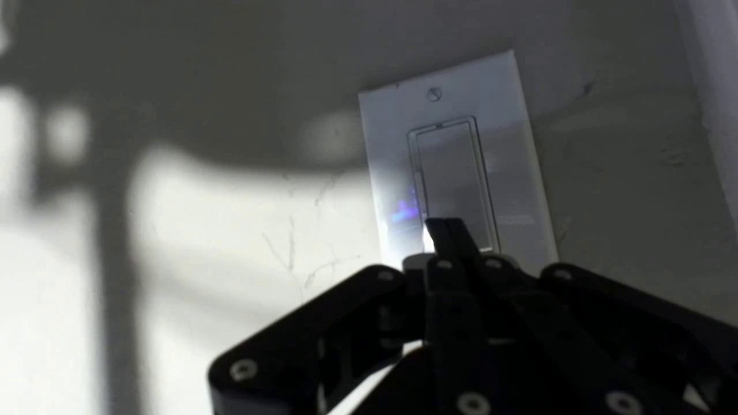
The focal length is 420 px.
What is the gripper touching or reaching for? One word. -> switch
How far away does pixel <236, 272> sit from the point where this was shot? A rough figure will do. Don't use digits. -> nine inches
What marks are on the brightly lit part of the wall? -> Thin, faint scratch-like lines
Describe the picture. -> A black gripper reaches toward a rocker light switch on a wall with patches of bright light and shadow.
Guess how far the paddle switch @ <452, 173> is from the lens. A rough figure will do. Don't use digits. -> eight inches
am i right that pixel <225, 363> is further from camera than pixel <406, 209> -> no
